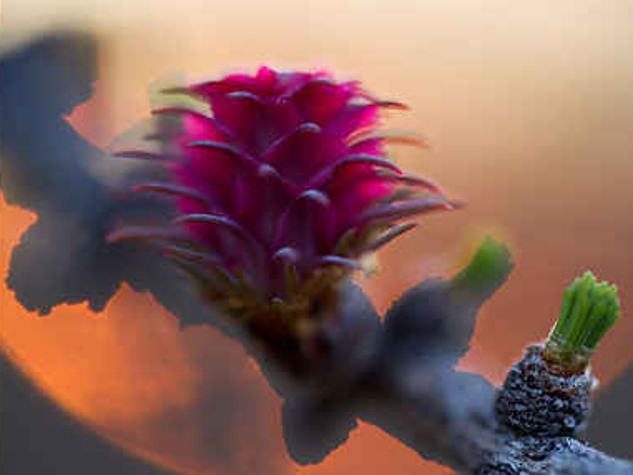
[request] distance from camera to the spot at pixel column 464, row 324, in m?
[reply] 0.029
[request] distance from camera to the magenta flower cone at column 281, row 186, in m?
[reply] 0.025
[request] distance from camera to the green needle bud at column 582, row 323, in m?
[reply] 0.026
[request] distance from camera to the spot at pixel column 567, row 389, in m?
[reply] 0.027
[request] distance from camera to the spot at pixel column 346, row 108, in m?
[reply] 0.027
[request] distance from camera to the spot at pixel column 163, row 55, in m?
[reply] 0.037
